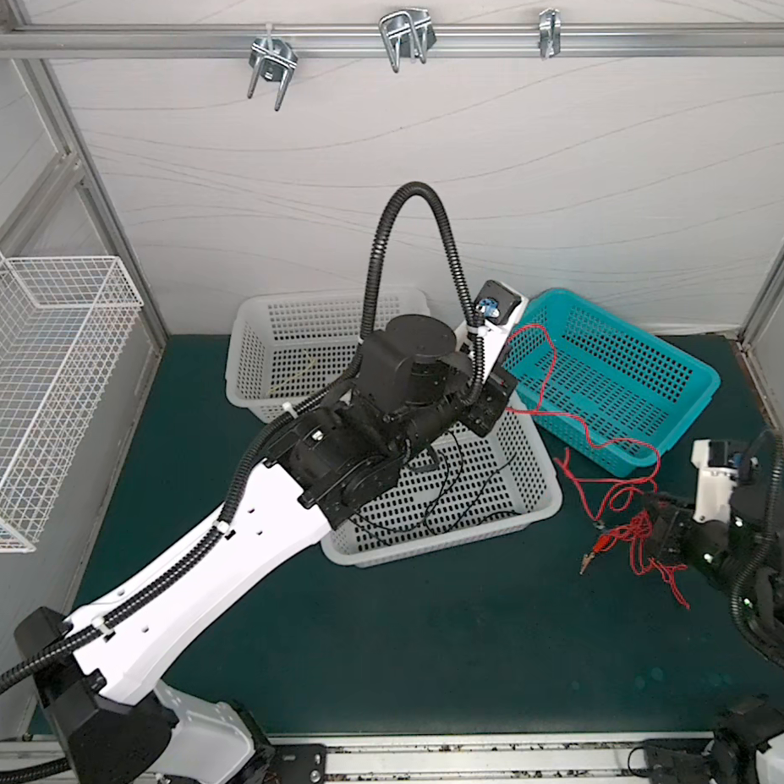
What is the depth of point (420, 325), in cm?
49.9
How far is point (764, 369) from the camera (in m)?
1.265
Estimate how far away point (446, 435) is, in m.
0.550
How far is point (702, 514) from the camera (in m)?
0.667
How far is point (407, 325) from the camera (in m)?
0.489
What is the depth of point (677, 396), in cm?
110.9
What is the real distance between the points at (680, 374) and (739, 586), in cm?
58.3
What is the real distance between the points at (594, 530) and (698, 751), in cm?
29.0
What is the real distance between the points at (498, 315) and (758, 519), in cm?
29.5
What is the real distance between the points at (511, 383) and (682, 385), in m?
0.644
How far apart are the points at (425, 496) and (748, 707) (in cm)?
51.6
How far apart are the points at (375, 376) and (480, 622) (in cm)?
54.3
